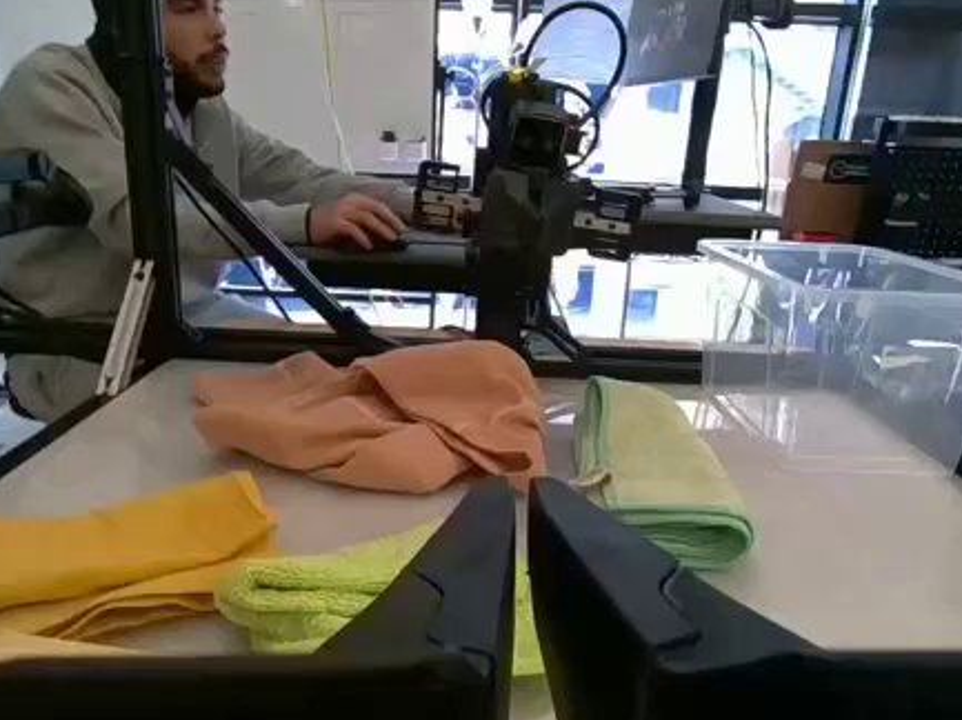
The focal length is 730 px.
- Length of the pale orange checked towel at (416,416) (longest side)?
1. 11.8cm
2. 25.6cm
- 2.
- Which of the mustard yellow cloth towel at (92,576) or the green towel at (654,478) is the shorter distance from the camera?
1. the green towel
2. the mustard yellow cloth towel
- 2.
- Tell me how far it is between the green towel at (654,478) and the pale orange checked towel at (416,416).
1. 18.6cm
2. 6.7cm
3. 11.1cm
4. 30.9cm
- 1.
